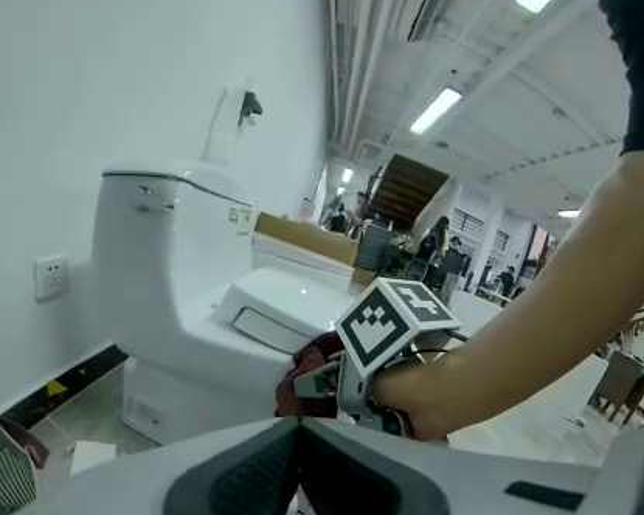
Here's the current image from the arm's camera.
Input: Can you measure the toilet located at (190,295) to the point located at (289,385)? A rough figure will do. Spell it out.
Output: two hundred forty millimetres
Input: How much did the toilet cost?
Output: The photo can't tell me that.
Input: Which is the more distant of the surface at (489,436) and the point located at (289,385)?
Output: the surface at (489,436)
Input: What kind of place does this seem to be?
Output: It looks like a large indoor workspace with white walls, a high ceiling with exposed pipes, and people in the background.
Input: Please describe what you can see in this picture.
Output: A white toilet stands against a white wall on the left, near a wall socket. On the right, a person's bare arm reaches in, with a cube bearing black and white square markers near the wrist. Behind them is a big open room with ceiling lights, people and furniture.
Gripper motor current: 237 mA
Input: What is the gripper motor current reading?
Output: 237 mA
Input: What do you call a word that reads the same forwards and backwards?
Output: A word that reads the same in both directions is called a palindrome.
